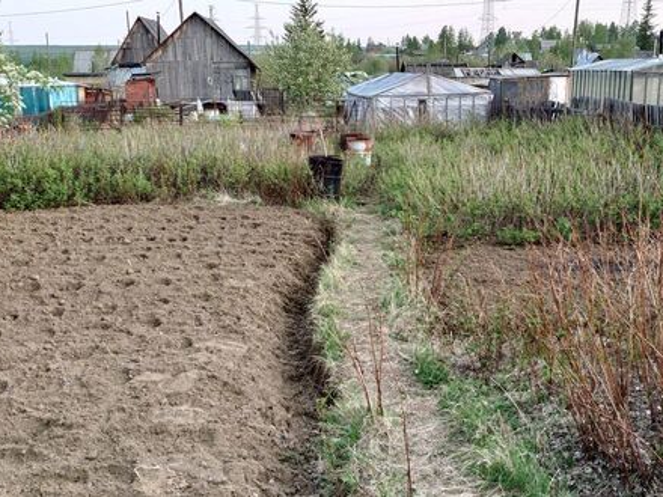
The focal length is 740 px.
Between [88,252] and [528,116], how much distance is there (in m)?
11.2

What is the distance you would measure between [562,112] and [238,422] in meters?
12.3

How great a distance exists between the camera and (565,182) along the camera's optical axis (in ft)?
23.0

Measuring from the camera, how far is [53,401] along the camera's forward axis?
332cm

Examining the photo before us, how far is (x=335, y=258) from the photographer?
230 inches

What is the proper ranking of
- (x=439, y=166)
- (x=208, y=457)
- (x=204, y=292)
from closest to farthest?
(x=208, y=457) < (x=204, y=292) < (x=439, y=166)

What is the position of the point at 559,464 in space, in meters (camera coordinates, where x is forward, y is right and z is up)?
(2.74, 0.85, -0.81)

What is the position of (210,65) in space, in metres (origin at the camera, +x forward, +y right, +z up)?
(34.57, -5.63, 8.51)

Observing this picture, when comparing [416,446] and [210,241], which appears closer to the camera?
[416,446]

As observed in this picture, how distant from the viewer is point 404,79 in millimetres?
20578

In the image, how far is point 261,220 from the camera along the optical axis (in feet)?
24.5

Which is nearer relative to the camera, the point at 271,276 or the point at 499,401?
the point at 499,401

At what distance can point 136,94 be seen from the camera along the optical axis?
106ft

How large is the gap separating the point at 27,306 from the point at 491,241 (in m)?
3.79

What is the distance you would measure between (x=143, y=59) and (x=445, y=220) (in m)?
34.1

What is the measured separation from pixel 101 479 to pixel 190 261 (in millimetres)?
3148

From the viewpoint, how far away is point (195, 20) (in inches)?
1341

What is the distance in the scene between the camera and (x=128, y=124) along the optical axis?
44.7ft

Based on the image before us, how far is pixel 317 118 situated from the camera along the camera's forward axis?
17468mm

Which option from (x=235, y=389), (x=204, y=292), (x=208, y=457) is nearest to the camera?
(x=208, y=457)

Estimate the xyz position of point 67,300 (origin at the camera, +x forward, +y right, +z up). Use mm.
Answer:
(4749, -1678, -330)

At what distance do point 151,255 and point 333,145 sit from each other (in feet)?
20.2

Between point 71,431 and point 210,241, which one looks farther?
point 210,241
